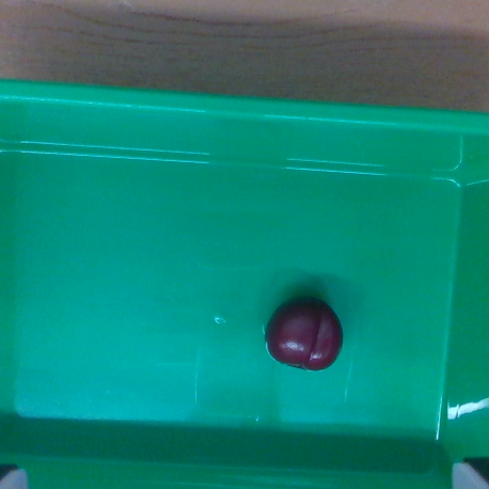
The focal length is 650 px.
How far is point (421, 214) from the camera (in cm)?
48.0
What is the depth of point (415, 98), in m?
0.472
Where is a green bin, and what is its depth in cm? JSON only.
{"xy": [219, 121], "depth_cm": 35.4}
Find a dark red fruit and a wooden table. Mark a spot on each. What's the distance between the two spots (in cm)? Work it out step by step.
Dark red fruit: at (304, 334), depth ≈ 44.7 cm
Wooden table: at (219, 30), depth ≈ 46.2 cm
Gap across the image ≈ 22.1 cm
Depth gap = 46.2 - 44.7 = 1.5 cm
Straight-line distance = √(gap across the image² + depth gap²) = √(22.1² + 1.5²) = 22.2 cm
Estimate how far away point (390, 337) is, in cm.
48.9
